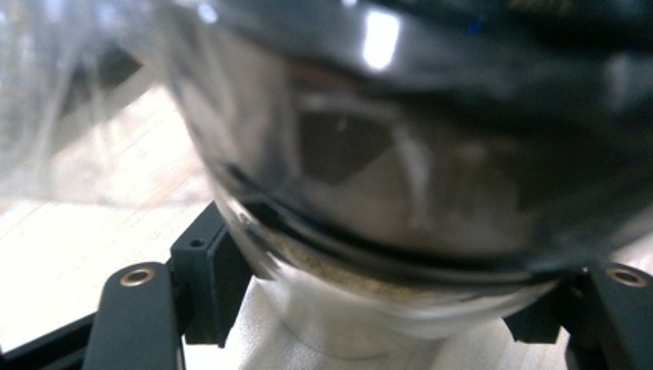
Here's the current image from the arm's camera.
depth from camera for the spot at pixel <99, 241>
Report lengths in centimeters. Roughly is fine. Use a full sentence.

The estimated depth of the spot at pixel <99, 241> from the camera is 14 centimeters.

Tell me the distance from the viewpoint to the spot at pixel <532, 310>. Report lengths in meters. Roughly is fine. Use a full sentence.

The spot at pixel <532, 310> lies at roughly 0.08 meters from the camera.

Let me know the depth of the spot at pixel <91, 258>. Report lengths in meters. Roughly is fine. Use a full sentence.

From the viewpoint of this photo, the spot at pixel <91, 258> is 0.13 meters away.

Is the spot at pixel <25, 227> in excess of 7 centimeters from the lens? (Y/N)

Y

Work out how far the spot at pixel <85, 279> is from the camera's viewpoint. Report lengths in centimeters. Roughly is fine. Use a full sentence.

From the lens, the spot at pixel <85, 279> is about 13 centimeters away.

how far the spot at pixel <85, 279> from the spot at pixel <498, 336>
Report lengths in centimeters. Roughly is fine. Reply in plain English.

Straight-line distance, the spot at pixel <85, 279> to the spot at pixel <498, 336>: 14 centimeters.

